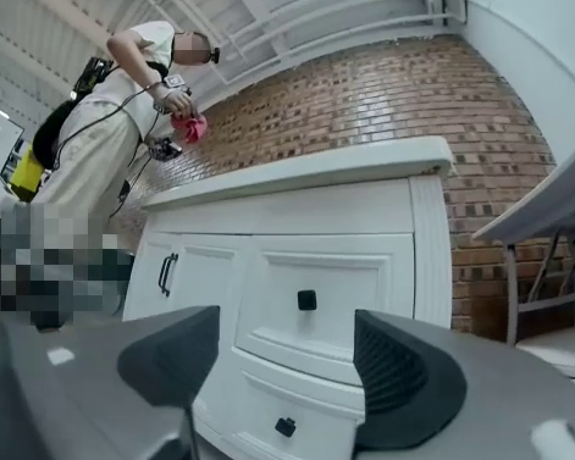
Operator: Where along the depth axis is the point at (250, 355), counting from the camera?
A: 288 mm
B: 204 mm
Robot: A
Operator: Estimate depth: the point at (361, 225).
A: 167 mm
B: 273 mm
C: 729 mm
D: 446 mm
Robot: B
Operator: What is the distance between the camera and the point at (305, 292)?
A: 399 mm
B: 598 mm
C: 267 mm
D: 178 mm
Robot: C
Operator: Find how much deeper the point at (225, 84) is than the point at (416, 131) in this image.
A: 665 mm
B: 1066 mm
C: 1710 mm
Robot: B
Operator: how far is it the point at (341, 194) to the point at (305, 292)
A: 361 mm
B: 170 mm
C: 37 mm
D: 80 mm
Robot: B
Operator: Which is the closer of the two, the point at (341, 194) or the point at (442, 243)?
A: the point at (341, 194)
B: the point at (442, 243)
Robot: B
